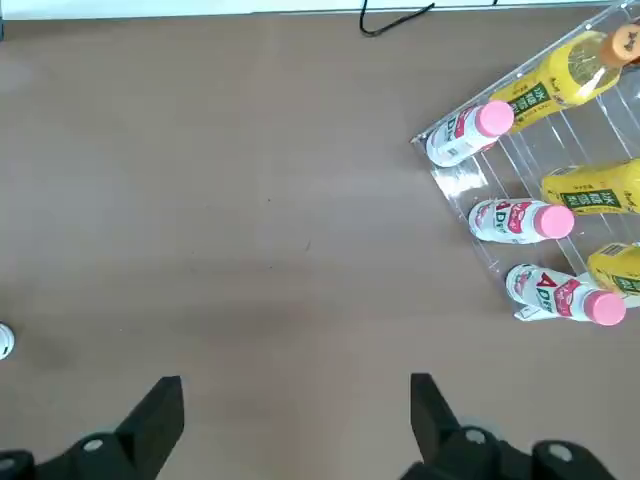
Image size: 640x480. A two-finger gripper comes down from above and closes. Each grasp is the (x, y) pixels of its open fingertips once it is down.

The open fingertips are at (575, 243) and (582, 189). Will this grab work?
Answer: No

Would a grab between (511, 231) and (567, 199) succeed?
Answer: Yes

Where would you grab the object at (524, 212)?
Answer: [[535, 248], [537, 194]]

